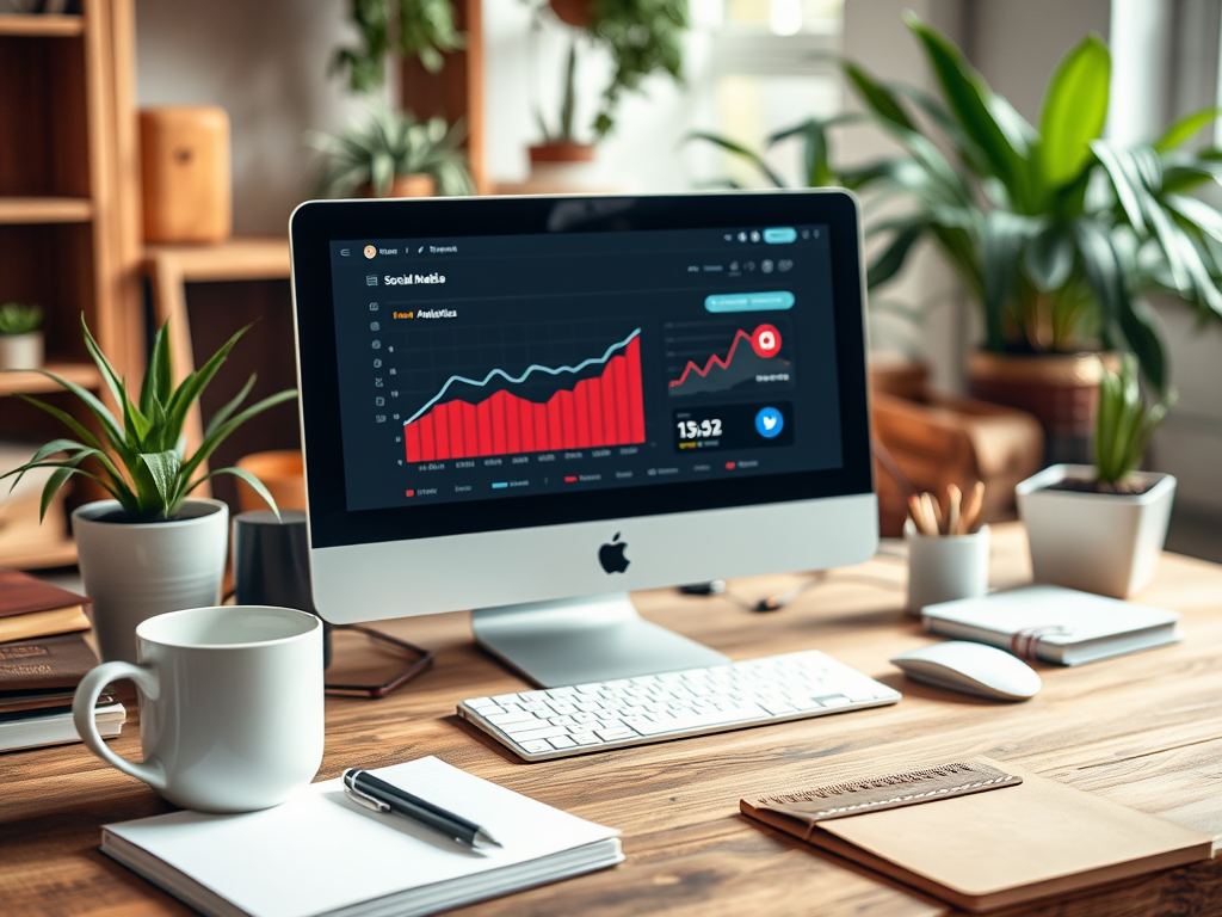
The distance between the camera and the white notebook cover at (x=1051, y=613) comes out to 1.55 m.
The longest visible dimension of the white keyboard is 0.29 m.
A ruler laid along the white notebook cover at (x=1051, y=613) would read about 0.19 m.
